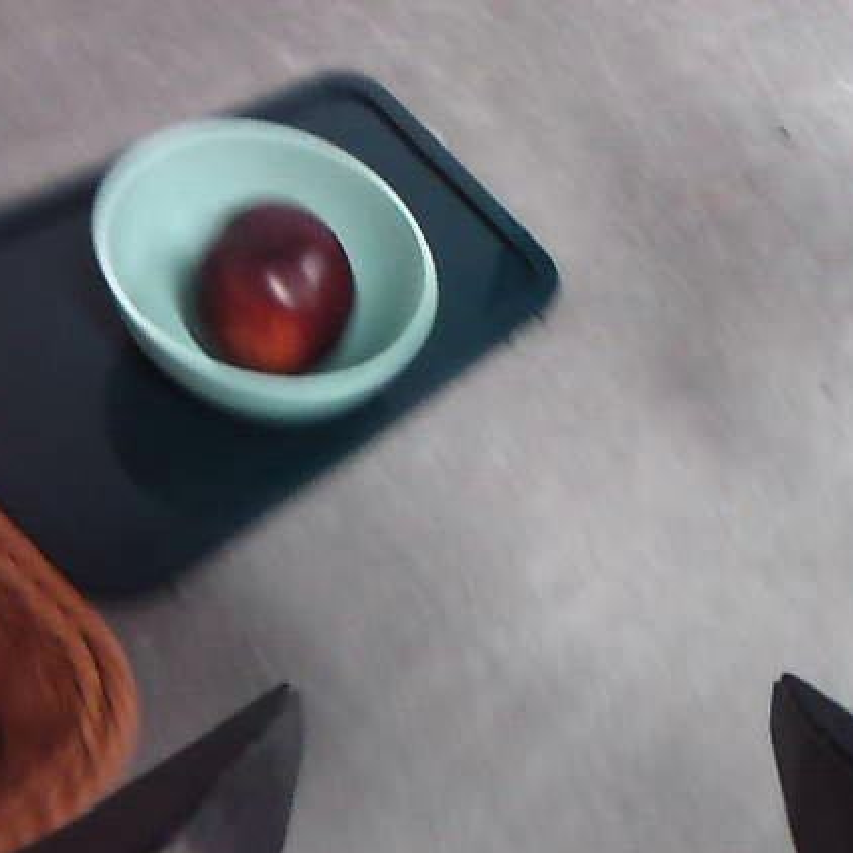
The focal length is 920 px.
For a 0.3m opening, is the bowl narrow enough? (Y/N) Y
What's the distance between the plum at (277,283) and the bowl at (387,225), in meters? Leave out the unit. 0.062
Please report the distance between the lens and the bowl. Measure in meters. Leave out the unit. 0.386
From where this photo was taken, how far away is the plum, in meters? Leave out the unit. 0.346
